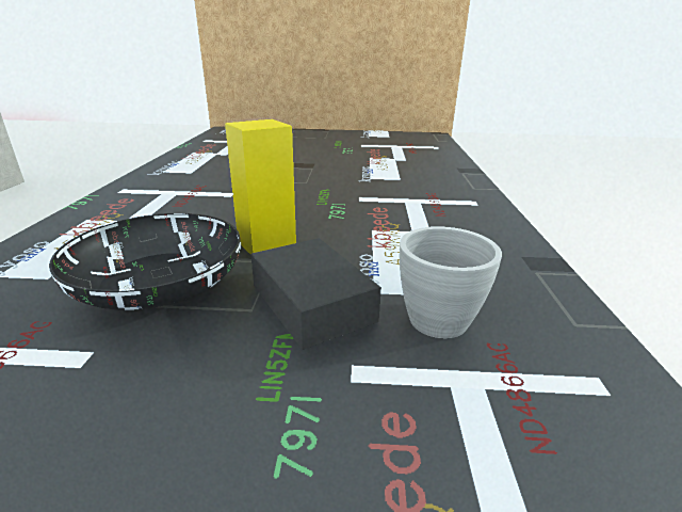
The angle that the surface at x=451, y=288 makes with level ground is 84°.
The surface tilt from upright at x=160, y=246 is 61°.
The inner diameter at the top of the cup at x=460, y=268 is 0.067 m.
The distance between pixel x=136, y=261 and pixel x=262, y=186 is 0.147 m.
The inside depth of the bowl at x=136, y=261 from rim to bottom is 0.033 m.
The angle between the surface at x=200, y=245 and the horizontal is 32°.
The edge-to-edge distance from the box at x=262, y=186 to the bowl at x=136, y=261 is 0.018 m.
